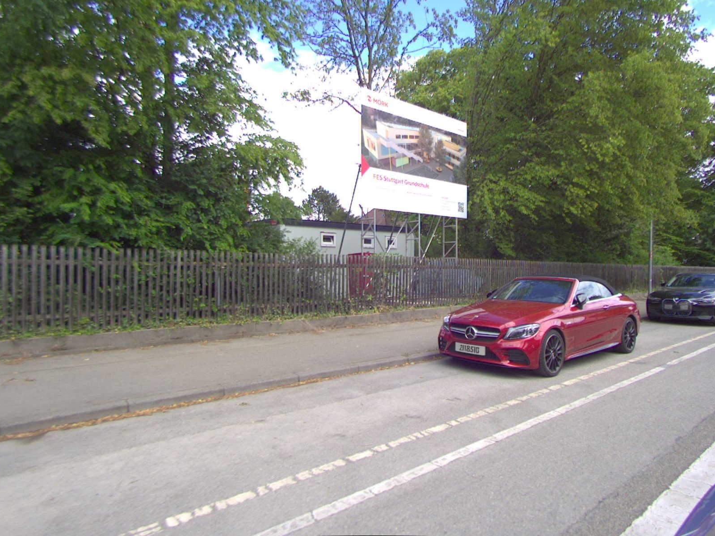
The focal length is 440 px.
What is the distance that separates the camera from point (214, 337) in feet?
25.4

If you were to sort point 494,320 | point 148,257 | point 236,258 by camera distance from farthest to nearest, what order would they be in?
1. point 236,258
2. point 148,257
3. point 494,320

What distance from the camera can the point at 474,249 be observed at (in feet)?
61.5

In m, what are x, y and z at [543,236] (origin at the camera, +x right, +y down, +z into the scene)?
(6.65, -1.07, 15.64)

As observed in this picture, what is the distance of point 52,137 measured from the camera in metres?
7.69

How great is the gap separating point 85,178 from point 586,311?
792 cm

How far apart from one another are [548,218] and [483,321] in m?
11.6

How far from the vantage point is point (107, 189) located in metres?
6.75

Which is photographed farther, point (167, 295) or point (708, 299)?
point (708, 299)

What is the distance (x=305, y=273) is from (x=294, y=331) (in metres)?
1.42

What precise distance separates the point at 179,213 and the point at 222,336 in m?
2.16

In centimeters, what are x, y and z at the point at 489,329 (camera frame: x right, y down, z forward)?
(188, 84, 626)

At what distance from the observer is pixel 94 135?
19.7ft

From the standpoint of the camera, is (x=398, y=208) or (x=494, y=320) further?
(x=398, y=208)

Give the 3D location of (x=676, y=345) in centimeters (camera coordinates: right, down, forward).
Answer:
(633, 147, 858)

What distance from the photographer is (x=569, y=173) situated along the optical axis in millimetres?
14601

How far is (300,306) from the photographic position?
8.96m

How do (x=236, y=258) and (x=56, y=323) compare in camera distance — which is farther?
(x=236, y=258)

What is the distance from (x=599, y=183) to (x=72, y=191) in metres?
14.8

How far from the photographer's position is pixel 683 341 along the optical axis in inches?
354

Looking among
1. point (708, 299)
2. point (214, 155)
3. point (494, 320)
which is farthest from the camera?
point (708, 299)

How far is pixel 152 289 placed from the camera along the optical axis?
7265 millimetres

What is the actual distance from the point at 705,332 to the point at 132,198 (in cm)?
1243
